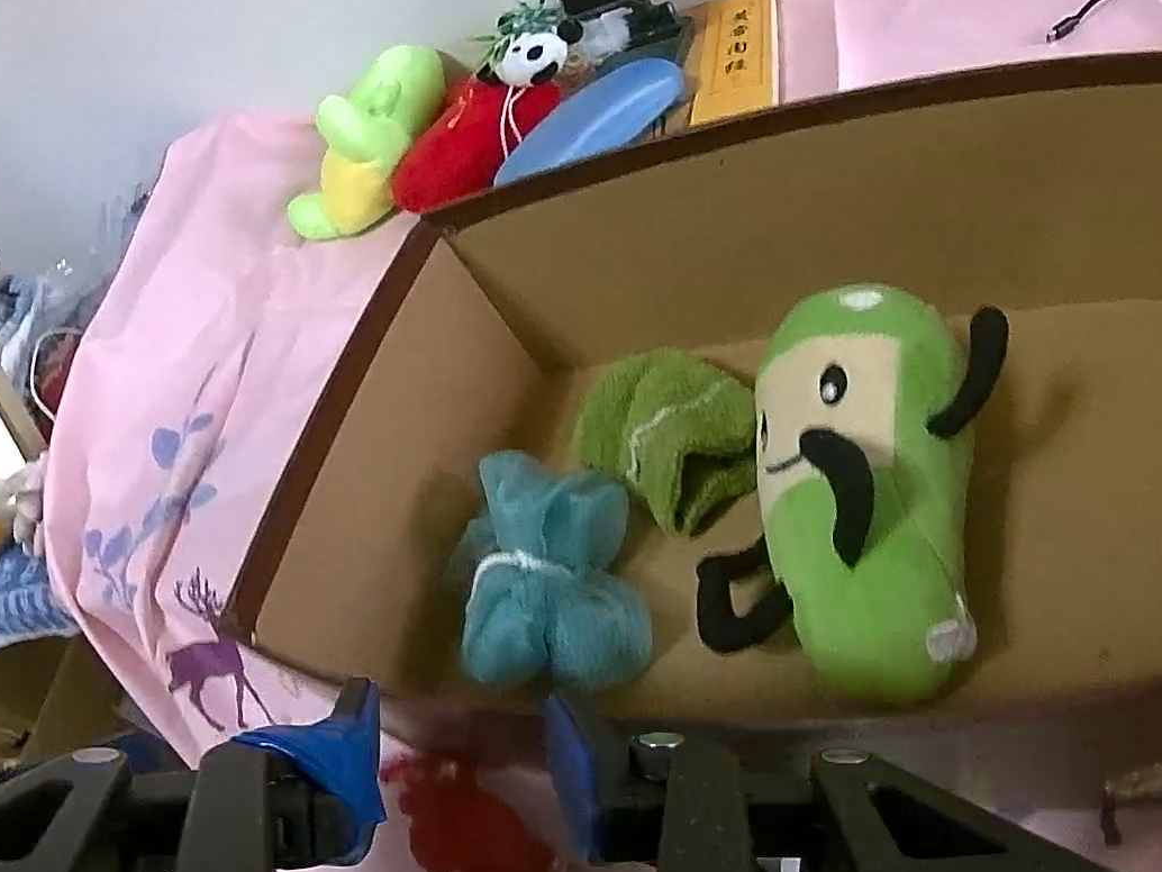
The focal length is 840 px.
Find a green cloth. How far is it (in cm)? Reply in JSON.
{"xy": [668, 428], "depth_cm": 29.9}
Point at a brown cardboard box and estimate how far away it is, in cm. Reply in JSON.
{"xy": [359, 439], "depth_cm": 31.4}
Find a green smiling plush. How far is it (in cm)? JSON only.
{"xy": [864, 496], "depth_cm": 19.3}
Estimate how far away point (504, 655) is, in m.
0.286
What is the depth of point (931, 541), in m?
0.202
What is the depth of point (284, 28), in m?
0.684
